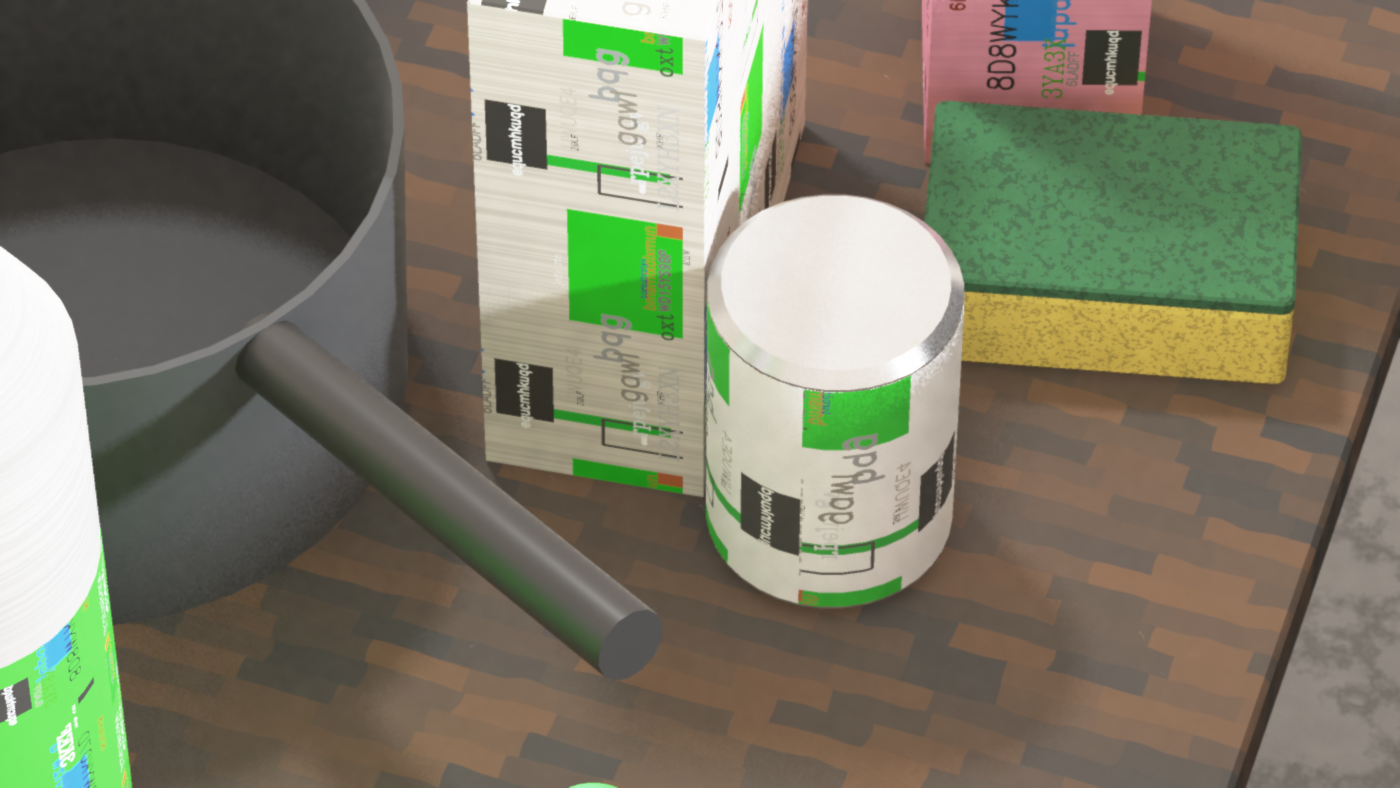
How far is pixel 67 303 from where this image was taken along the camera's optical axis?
1.84m

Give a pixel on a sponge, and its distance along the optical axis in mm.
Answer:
(1119, 238), 1807 mm

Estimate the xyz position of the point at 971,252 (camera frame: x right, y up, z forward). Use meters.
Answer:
(0.082, 0.043, 1.803)

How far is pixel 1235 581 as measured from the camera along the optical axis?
5.818 feet

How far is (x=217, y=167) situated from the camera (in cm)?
187.2

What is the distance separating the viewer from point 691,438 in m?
1.77

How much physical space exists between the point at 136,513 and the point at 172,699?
0.06 metres

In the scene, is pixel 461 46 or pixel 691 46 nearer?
pixel 691 46

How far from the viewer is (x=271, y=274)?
1.84 meters

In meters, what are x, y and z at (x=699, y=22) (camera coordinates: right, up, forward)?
(0.000, 0.103, 1.639)

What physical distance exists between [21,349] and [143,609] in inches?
10.56

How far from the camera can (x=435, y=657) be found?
69.08 inches

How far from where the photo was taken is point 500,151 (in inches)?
66.53

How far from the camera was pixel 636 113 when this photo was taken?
1.67 meters

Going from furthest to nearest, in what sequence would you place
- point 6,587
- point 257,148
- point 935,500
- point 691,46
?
point 257,148
point 935,500
point 691,46
point 6,587

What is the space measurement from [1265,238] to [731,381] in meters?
0.20

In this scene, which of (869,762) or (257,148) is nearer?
(869,762)

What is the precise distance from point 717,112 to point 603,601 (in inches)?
6.66
